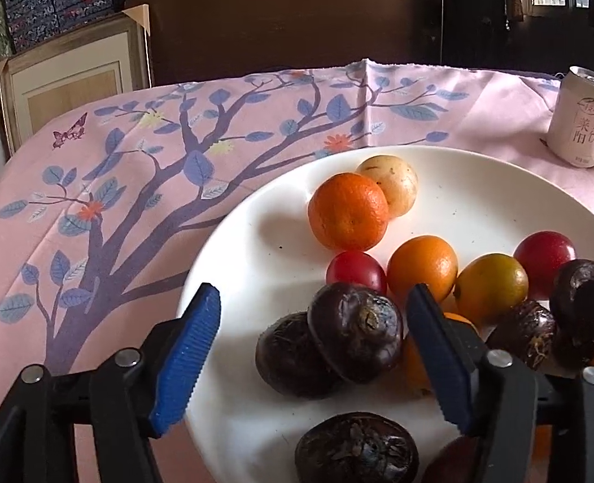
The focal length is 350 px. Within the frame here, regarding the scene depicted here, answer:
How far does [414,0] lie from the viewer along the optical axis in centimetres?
78.0

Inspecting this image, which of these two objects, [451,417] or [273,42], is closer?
[451,417]

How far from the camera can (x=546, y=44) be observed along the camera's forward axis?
75.2 cm

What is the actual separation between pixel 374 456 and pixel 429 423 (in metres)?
0.04

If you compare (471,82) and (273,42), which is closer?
(471,82)

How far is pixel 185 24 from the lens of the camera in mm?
832

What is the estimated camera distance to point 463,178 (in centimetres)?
22.4

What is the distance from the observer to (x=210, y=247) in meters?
0.18

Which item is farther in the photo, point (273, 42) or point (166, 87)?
point (273, 42)

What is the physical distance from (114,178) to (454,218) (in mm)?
290

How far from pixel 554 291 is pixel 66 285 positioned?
0.29 metres

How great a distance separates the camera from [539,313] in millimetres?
119

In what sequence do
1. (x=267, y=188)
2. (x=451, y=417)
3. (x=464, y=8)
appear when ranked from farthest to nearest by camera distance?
(x=464, y=8) > (x=267, y=188) > (x=451, y=417)

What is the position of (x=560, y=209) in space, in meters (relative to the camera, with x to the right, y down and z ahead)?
(0.178, -0.016, 0.186)

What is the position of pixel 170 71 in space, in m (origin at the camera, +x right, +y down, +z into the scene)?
(-0.390, -0.502, 0.912)

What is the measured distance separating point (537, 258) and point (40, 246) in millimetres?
349

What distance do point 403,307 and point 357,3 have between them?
953 millimetres

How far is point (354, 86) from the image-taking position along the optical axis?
36.5 cm

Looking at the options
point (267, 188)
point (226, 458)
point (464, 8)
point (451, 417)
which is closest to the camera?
point (451, 417)

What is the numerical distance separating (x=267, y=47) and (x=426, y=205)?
0.87 metres

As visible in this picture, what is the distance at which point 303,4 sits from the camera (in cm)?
80.9

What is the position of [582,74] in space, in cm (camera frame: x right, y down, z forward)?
(27.4, -15.1, 21.8)

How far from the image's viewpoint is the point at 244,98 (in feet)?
1.21
